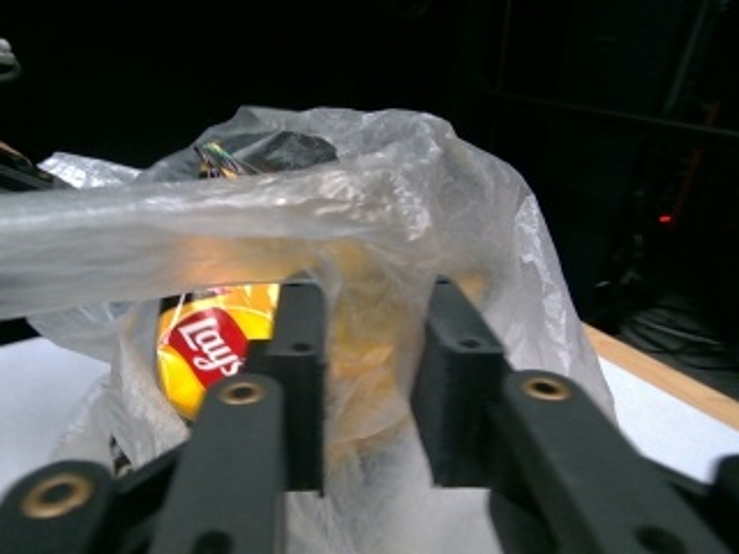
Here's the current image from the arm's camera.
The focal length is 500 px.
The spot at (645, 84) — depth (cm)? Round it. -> around 130 cm
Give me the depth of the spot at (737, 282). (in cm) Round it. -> around 160 cm
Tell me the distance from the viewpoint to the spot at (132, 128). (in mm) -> around 977 mm
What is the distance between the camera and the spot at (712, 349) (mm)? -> around 1679 mm
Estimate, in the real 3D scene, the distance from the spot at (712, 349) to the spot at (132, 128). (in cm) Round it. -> around 179 cm
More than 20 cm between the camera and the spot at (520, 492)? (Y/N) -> N
